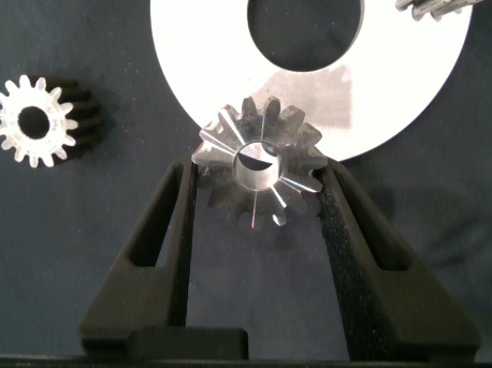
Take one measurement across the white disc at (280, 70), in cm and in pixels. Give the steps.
Actual span ≈ 13.3 cm
Opposite edges: (162, 70), (450, 70)
Apparent span = 450 - 162 = 288 px
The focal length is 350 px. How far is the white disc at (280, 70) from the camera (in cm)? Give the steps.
Depth = focal length · actual span / apparent span = 350 · 13.3 / 288 = 16.2 cm
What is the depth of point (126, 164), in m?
0.186
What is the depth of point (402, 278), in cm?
7.5
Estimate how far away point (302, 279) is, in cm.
19.4
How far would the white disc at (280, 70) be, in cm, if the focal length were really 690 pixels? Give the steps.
Depth = focal length · actual span / apparent span = 690 · 13.3 / 288 = 31.9 cm
